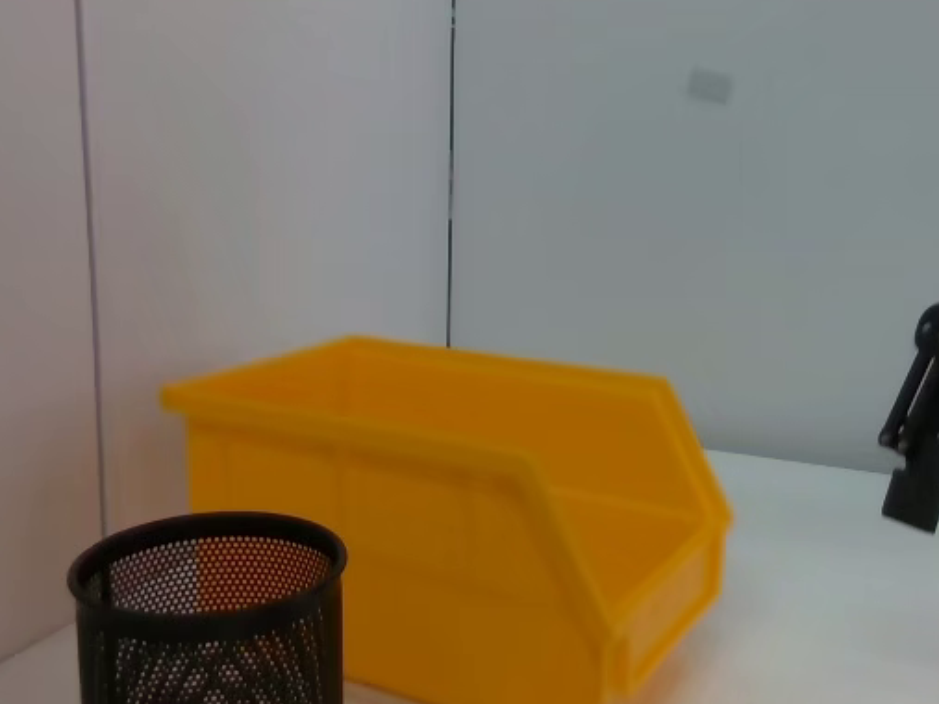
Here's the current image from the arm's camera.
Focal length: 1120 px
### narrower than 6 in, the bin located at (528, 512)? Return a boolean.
False

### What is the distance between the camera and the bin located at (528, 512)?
16.1 in.

